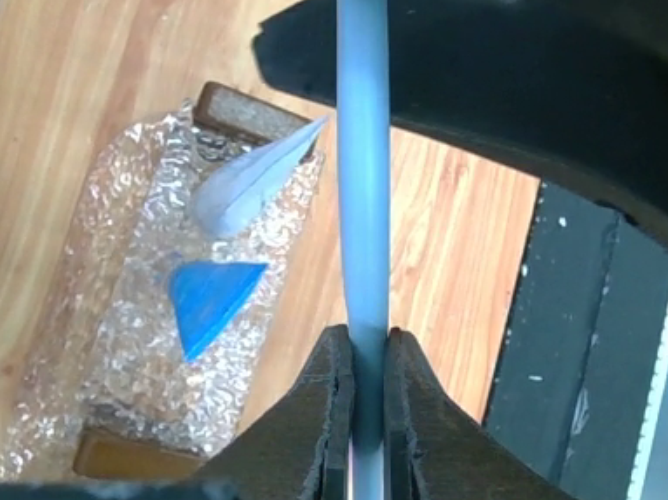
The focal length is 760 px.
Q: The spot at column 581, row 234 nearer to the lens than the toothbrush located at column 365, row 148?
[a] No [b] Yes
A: [a] No
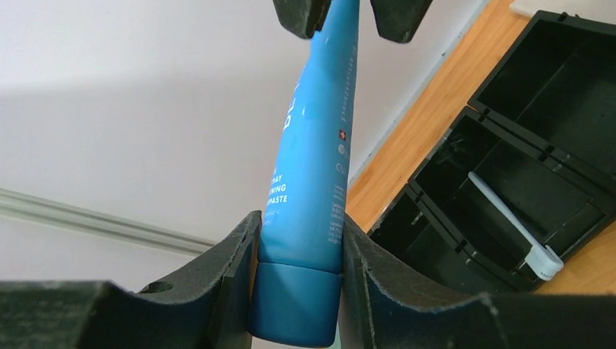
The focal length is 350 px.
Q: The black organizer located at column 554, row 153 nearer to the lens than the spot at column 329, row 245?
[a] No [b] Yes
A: [a] No
